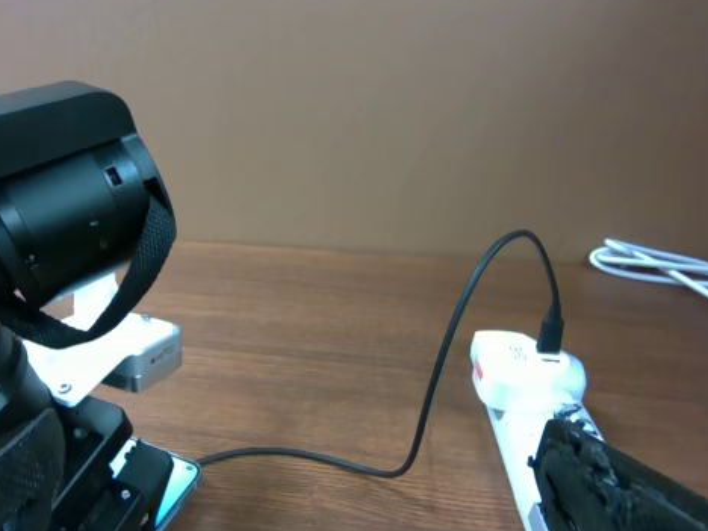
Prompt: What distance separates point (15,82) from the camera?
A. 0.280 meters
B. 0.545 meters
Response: B

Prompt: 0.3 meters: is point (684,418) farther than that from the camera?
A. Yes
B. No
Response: A

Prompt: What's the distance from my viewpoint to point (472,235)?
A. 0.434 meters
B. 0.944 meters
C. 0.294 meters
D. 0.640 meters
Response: D

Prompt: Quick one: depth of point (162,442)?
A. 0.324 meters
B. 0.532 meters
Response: A

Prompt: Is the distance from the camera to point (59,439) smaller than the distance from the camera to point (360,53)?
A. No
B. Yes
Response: B

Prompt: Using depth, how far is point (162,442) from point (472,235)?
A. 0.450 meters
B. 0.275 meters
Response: A

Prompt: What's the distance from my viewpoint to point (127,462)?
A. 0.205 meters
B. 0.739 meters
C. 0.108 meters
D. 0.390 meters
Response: A

